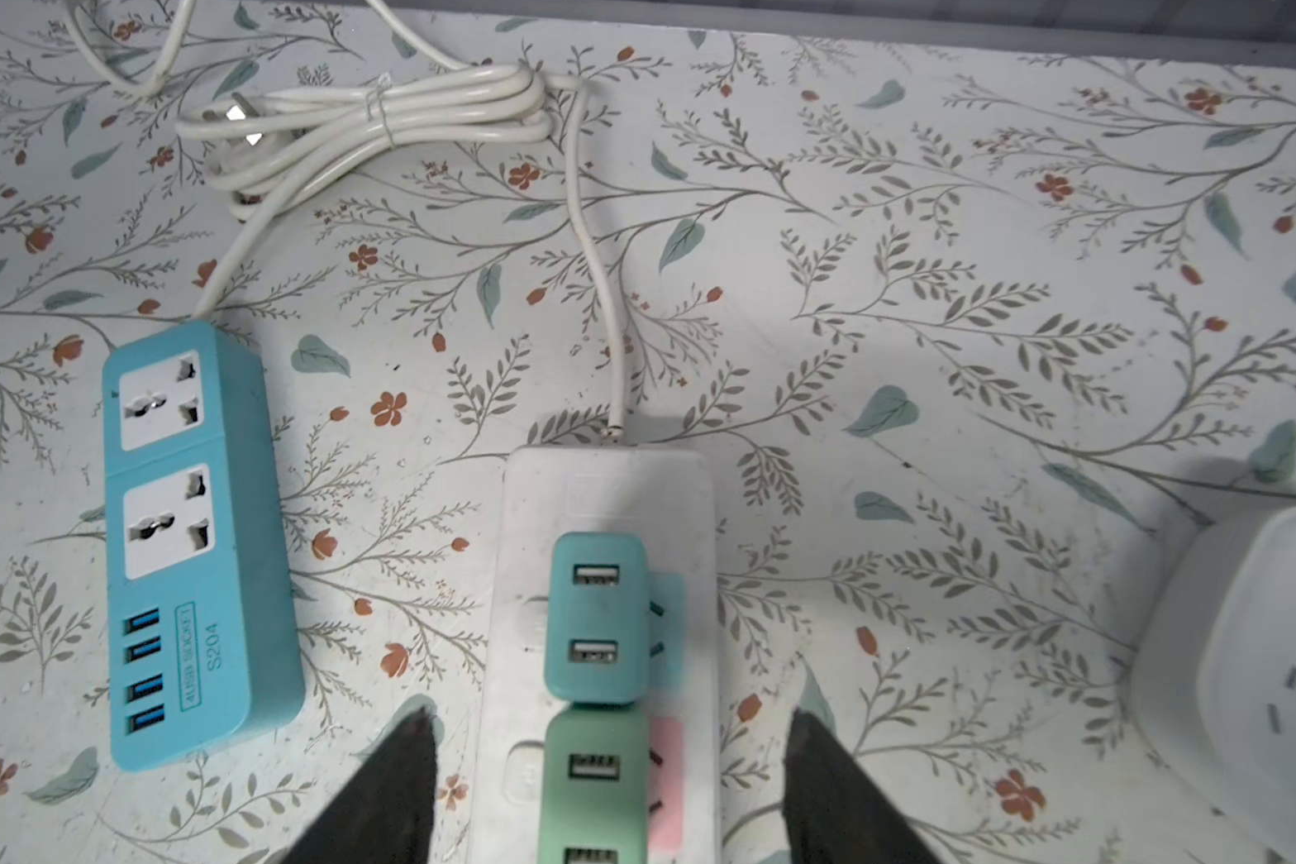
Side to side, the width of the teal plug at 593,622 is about 0.027 m.
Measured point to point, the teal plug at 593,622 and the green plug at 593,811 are 0.040 m apart.
